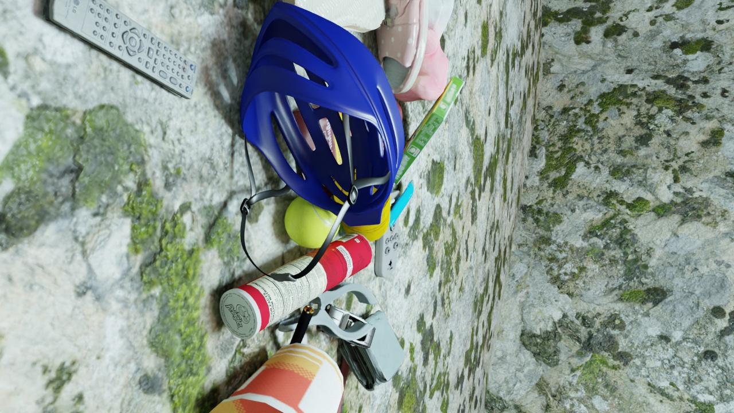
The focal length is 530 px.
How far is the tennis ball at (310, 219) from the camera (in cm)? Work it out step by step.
Edges: (285, 213), (327, 235)
Physical size ≈ 5.6 cm
Apparent size = √((327 − 285)² + (235 − 213)²) = 47 px
Depth = focal length × physical size ÷ apparent size = 530 × 5.6 ÷ 47 = 63.1 cm
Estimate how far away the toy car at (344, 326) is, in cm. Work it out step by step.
Edges: (324, 310), (374, 331)
Physical size ≈ 7.8 cm
Apparent size = √((374 − 324)² + (331 − 310)²) = 54 px
Depth = focal length × physical size ÷ apparent size = 530 × 7.8 ÷ 54 = 76.6 cm
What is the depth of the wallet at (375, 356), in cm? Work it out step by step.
Edges: (365, 319), (397, 371)
Physical size ≈ 9.8 cm
Apparent size = √((397 − 365)² + (371 − 319)²) = 61 px
Depth = focal length × physical size ÷ apparent size = 530 × 9.8 ÷ 61 = 85.1 cm
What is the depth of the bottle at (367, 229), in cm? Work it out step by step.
Edges: (388, 172), (368, 240)
Physical size ≈ 9.6 cm
Apparent size = √((388 − 368)² + (240 − 172)²) = 71 px
Depth = focal length × physical size ÷ apparent size = 530 × 9.6 ÷ 71 = 71.7 cm
